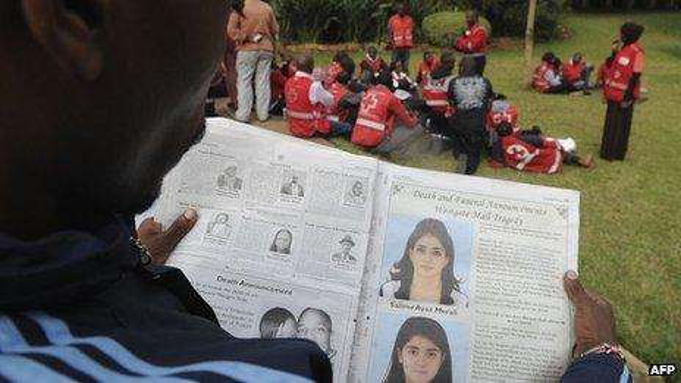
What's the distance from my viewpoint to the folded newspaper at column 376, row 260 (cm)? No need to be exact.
Somewhere near 151 centimetres.
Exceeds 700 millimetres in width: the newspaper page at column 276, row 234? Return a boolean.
false
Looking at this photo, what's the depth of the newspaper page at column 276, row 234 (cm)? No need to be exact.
The camera is 152 centimetres from the newspaper page at column 276, row 234.
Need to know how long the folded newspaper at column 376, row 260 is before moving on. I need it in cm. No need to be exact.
Approximately 54 centimetres.
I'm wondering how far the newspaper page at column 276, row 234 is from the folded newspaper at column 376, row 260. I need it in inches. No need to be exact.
I'd say 5 inches.
